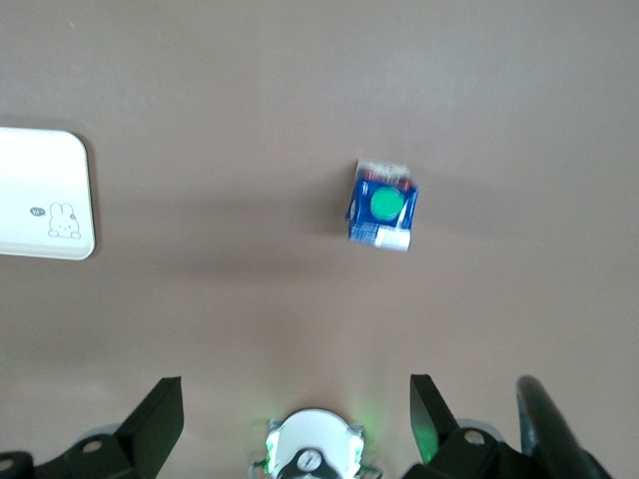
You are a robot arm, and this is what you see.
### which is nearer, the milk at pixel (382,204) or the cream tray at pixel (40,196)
The milk is closer to the camera.

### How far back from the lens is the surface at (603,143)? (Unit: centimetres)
Looks like 58.0 centimetres.

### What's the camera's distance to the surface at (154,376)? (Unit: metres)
Its depth is about 0.757 metres.

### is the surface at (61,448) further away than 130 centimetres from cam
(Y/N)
N

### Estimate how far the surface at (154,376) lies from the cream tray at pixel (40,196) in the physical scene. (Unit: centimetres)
I get 39.1 centimetres.

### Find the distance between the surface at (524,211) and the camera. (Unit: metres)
About 0.617 metres.

